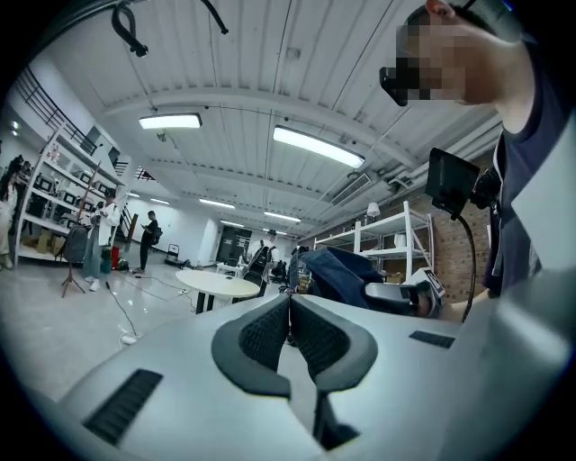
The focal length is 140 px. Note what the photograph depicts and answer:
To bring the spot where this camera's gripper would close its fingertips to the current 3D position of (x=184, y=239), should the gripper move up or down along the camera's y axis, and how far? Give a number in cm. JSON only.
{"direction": "down", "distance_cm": 34.8}

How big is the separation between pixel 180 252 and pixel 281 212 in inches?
155.72

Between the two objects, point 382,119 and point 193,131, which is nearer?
point 382,119

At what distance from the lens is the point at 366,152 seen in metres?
1.627

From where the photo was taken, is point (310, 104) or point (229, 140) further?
point (229, 140)

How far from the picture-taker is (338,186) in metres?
2.767

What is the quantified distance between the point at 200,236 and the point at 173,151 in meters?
2.923

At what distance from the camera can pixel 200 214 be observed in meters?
4.350

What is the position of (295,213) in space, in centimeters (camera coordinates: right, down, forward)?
(24.5, -48.3, 432.9)

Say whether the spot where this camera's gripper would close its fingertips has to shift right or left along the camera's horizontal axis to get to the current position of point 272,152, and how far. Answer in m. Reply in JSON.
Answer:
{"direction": "left", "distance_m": 0.281}

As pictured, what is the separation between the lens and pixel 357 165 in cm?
158.3

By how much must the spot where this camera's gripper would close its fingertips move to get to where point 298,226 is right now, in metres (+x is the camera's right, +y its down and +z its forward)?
(0.337, -0.133, 4.407)

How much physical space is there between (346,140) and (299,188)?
1608mm

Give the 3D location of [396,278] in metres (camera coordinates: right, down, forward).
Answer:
(1.290, 0.595, 1.309)

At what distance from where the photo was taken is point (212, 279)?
55.24 inches

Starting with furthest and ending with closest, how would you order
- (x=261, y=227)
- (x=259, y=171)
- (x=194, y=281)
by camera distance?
(x=261, y=227) → (x=259, y=171) → (x=194, y=281)

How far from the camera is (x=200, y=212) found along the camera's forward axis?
171.54 inches

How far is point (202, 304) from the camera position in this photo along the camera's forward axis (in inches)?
45.69

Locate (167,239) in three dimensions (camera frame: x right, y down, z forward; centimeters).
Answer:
(-447.5, 41.7, 407.4)

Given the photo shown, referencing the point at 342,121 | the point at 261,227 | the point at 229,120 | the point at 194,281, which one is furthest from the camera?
the point at 261,227

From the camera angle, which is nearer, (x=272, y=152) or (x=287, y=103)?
(x=287, y=103)

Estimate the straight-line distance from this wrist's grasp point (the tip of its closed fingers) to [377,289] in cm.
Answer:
13.5

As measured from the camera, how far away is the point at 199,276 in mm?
1326

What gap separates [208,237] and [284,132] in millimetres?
4303

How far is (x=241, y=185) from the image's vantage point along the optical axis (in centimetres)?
332.0

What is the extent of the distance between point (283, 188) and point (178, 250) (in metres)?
4.304

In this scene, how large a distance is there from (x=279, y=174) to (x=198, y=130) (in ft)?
5.692
